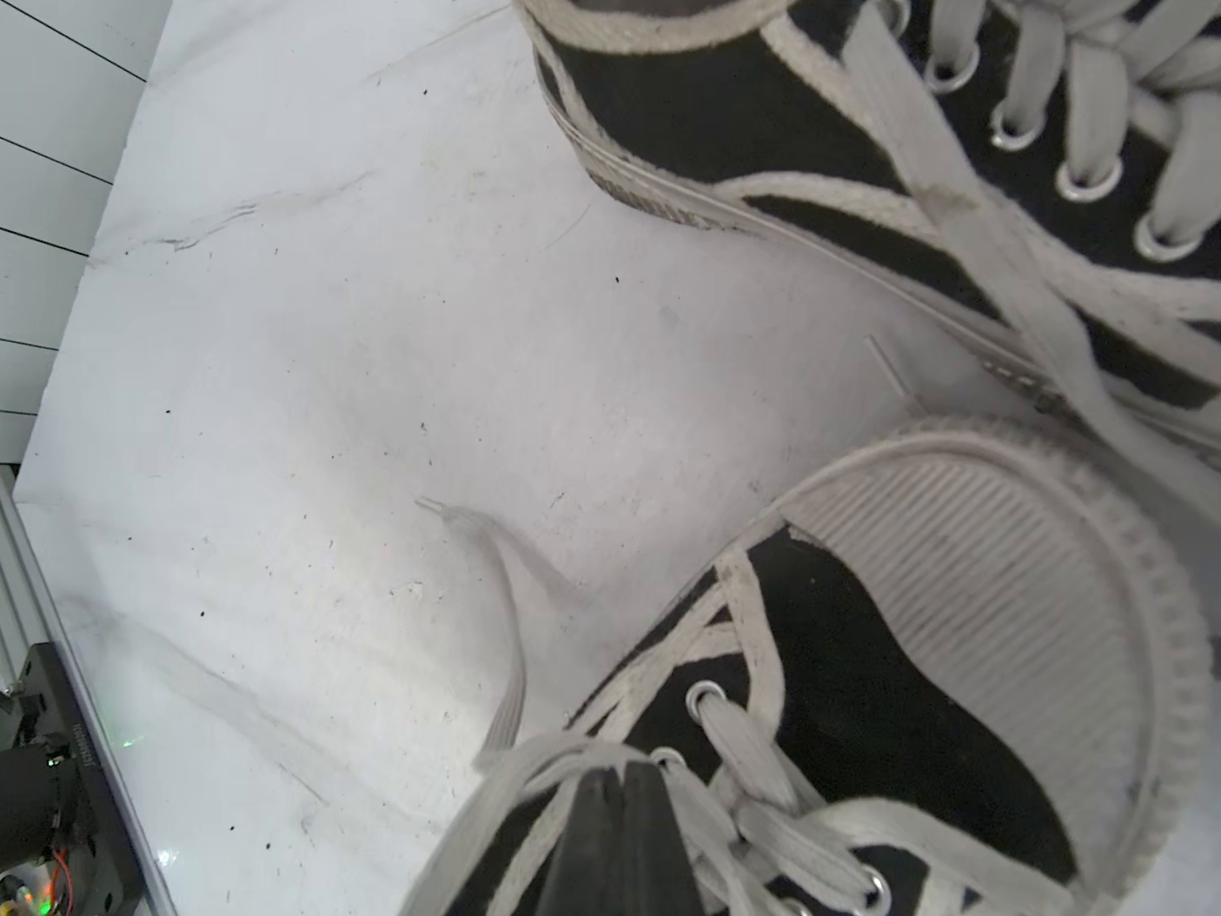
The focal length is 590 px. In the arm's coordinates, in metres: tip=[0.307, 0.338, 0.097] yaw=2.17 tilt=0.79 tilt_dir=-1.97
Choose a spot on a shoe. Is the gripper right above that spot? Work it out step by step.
Shoe: at (912, 702)
Where the gripper would land: (700, 747)
Error right in the picture ≈ 0.042 m
Error up in the picture ≈ 0.011 m
Picture right, in the arm's axes = (cos(yaw), sin(yaw)) = (cos(2.17), sin(2.17)) = (-0.564, 0.826)
Picture up, in the arm's axes = (-sin(yaw), cos(yaw)) = (-0.826, -0.564)
Move = error right × picture right + error up × picture up = 0.042 × (-0.564, 0.826) + 0.011 × (-0.826, -0.564) = (-0.033, 0.028) m
Goal = tip + move = (0.307, 0.338) + (-0.033, 0.028) = (0.274, 0.366) m
Length of the move = √((-0.033)² + 0.028²) = 0.043 m
Lined up (within 0.02 m)? 0.043 ≥ 0.02, so no
